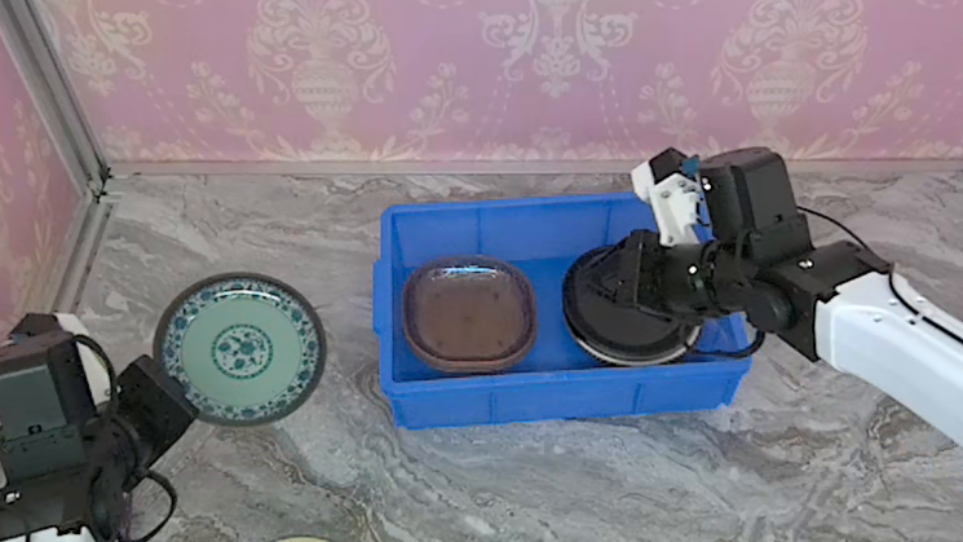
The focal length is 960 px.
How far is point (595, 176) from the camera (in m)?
1.23
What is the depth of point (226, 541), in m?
0.93
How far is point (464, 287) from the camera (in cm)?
108.7
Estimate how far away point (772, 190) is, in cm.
71.1
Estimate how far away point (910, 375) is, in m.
0.59
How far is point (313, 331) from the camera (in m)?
0.90
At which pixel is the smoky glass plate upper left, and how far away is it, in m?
(462, 314), 1.059 m
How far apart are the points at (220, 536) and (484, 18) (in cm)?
62.3
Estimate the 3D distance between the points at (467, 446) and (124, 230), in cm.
52.3
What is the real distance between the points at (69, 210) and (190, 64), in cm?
27.4
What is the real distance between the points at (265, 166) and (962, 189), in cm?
89.7
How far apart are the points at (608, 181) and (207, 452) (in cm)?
58.3
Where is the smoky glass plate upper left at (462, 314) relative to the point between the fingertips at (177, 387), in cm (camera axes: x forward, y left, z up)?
21.5, -24.1, 5.1
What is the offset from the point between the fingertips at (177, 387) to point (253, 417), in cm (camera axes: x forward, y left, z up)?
0.6, -6.5, -2.7
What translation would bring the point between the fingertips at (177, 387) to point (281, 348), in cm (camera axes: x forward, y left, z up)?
5.1, -7.9, 2.9
